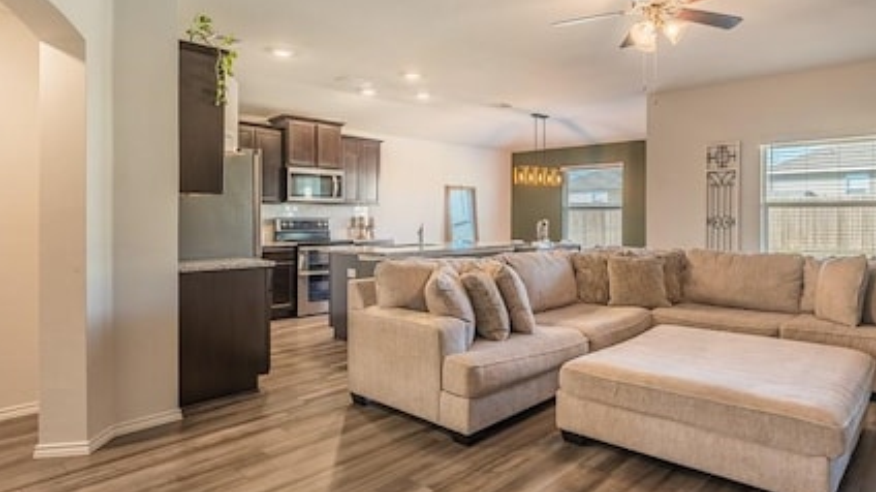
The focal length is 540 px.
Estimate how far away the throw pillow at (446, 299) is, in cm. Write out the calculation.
Edges: (450, 265), (473, 326)
Actual size ≈ 37.9 cm
Size in the image = sqrt((473 - 450)^2 + (326 - 265)^2) = 65 px
Depth = focal length * actual size / size in the image = 540 * 37.9 / 65 = 314.9 cm
